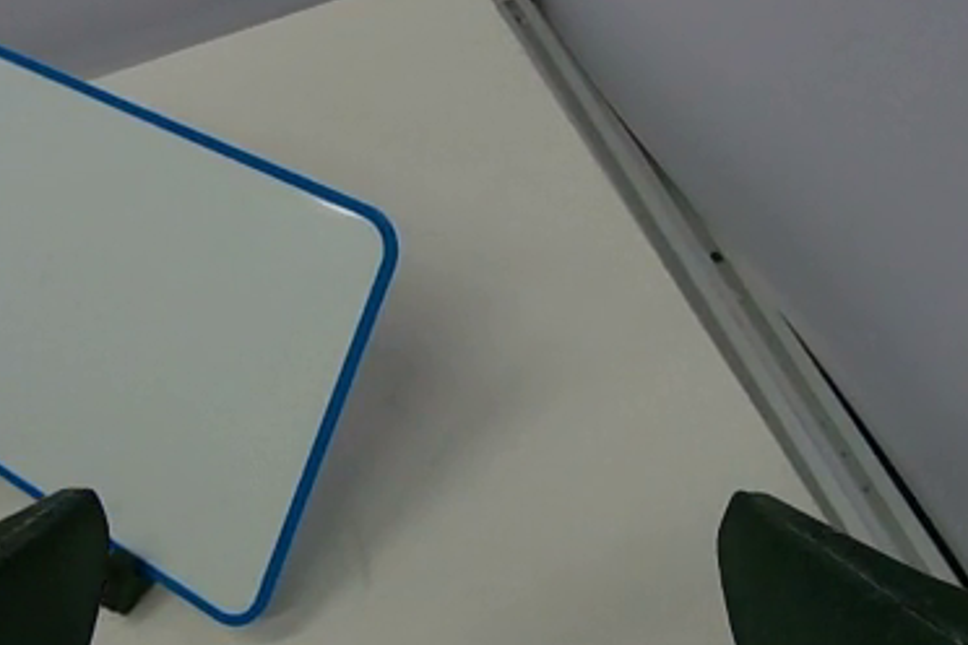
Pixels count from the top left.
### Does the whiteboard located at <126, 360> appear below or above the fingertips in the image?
above

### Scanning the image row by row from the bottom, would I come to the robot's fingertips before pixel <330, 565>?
no

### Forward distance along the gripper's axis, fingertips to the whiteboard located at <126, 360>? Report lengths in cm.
25.2 cm

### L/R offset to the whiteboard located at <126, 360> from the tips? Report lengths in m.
0.139 m to the left

